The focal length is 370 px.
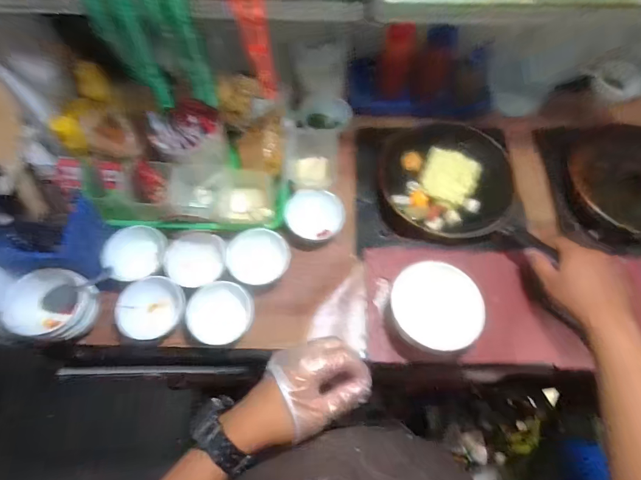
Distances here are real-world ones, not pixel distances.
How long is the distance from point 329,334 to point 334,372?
20.3 cm

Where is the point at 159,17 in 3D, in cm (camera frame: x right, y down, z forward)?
(-17.4, -24.0, 40.2)

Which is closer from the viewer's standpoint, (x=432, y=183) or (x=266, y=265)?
(x=266, y=265)

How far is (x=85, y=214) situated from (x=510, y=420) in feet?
4.140

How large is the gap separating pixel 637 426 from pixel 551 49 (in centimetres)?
63.2

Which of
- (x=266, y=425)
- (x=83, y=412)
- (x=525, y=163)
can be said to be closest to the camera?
(x=266, y=425)

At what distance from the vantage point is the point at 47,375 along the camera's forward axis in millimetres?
520

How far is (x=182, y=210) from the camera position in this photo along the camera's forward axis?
0.603 metres

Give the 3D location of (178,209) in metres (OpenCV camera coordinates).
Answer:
(-0.226, -0.048, 0.593)

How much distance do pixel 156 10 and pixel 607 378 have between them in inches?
25.42

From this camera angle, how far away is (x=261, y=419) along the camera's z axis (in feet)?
1.236

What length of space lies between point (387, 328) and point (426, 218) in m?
0.207

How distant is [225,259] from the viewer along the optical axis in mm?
584

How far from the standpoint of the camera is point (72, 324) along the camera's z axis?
509mm

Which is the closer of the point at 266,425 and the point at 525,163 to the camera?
the point at 266,425

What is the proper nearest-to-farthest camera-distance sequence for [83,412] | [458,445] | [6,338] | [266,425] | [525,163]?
1. [266,425]
2. [6,338]
3. [83,412]
4. [525,163]
5. [458,445]

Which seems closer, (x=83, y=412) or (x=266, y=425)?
(x=266, y=425)

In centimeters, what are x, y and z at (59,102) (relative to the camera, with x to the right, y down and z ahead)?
(-41.3, -21.7, 58.8)

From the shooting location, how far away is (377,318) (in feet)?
1.947

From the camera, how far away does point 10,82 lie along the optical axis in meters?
0.497

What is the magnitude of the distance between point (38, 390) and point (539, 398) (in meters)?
1.291

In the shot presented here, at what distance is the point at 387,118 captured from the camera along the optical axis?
0.762 m

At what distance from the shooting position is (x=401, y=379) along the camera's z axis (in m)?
1.218
